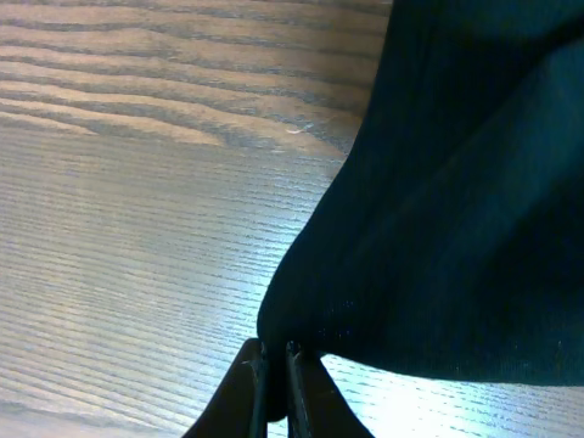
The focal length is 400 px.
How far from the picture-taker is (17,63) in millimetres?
215

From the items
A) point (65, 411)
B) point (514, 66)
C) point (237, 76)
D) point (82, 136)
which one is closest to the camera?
point (514, 66)

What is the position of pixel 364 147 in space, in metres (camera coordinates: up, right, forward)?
(0.033, 0.034, 0.187)

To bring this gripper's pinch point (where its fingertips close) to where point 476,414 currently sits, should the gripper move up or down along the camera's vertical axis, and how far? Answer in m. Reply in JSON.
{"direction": "down", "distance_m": 0.068}

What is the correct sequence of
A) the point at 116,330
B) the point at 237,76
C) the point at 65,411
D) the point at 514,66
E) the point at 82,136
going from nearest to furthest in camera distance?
1. the point at 514,66
2. the point at 237,76
3. the point at 82,136
4. the point at 116,330
5. the point at 65,411

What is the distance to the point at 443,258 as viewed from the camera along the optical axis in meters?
0.190

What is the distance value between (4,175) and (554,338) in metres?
0.308

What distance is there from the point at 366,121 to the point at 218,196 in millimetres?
85

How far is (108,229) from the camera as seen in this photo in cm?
22.5

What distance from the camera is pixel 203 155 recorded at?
0.206 meters

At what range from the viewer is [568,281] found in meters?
0.179

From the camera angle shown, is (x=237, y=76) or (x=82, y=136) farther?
(x=82, y=136)

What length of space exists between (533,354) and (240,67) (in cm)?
19.4

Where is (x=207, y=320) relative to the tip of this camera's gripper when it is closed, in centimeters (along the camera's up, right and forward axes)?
(-2.5, -4.5, 13.1)

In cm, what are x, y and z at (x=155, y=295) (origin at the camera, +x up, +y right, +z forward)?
(-4.5, -8.0, 22.9)

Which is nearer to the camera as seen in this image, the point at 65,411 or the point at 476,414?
the point at 476,414

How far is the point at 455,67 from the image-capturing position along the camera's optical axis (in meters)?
0.173

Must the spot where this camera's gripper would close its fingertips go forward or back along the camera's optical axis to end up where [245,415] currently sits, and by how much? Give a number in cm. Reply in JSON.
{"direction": "back", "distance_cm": 3.3}

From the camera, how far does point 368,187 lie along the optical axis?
0.189 meters

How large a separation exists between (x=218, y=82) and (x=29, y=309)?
0.191 meters

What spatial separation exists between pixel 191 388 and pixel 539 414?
190mm

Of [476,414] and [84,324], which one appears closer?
[476,414]

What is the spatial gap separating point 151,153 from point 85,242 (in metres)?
0.070

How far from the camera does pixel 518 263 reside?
0.184 meters

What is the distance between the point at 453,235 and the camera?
0.189m

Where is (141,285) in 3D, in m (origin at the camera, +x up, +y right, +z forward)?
(-0.039, -0.089, 0.229)

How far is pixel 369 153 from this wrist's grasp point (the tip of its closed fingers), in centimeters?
11.9
